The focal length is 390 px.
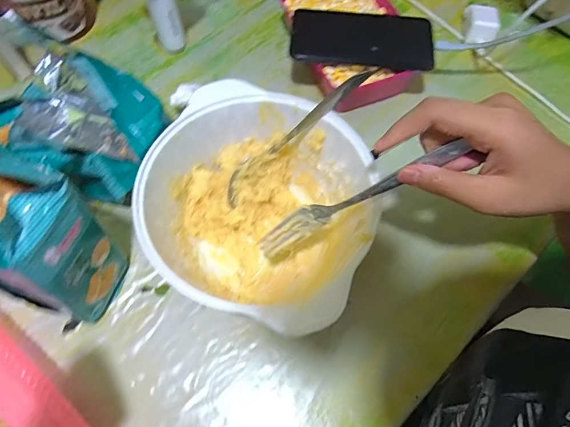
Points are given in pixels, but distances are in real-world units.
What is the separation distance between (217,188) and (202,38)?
24.4cm

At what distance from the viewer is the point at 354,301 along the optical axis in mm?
356

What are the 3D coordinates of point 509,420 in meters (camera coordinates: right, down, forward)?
(0.129, 0.119, 0.222)

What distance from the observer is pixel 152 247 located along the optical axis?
0.909ft

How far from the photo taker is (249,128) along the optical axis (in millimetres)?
356

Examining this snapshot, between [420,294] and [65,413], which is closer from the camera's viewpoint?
[65,413]

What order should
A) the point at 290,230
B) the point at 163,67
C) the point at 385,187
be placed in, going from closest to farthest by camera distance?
the point at 385,187, the point at 290,230, the point at 163,67

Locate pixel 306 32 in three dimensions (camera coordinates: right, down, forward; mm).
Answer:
(23, -198, 422)

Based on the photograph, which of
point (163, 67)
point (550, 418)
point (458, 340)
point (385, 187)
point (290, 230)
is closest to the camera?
point (550, 418)

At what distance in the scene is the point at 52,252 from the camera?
0.841 ft

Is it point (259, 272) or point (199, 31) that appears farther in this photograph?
point (199, 31)

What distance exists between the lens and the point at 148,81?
18.52 inches

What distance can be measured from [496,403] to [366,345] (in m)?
0.118

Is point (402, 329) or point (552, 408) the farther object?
point (402, 329)

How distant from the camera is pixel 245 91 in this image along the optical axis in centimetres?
33.5

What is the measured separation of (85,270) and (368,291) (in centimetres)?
24.2

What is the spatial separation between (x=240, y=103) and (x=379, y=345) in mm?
246

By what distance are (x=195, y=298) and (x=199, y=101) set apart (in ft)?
0.548

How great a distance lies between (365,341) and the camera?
34.5cm

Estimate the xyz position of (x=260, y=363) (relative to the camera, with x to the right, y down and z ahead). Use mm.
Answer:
(-22, 131, 338)

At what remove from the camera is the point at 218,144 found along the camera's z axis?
0.361 meters

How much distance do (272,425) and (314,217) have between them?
0.176 metres

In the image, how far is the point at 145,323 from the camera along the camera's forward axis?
354 mm
